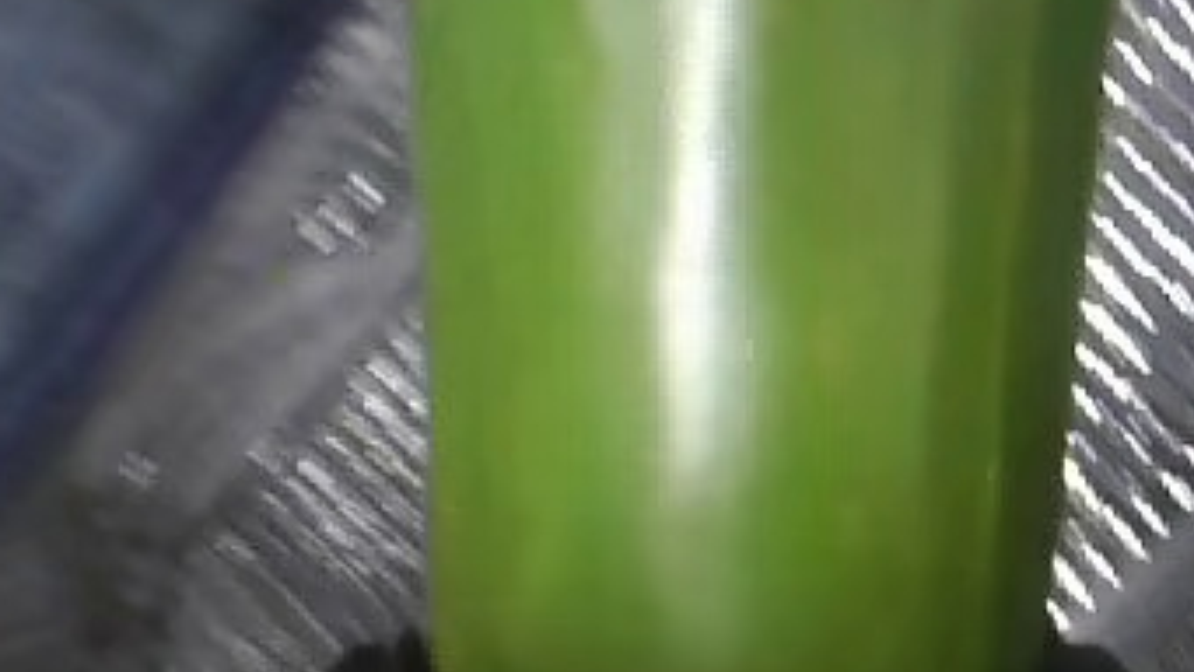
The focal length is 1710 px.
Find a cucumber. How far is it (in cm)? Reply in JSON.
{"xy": [737, 313], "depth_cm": 8.3}
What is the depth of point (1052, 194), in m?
0.088
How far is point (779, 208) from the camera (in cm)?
8.2
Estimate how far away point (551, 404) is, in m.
0.087
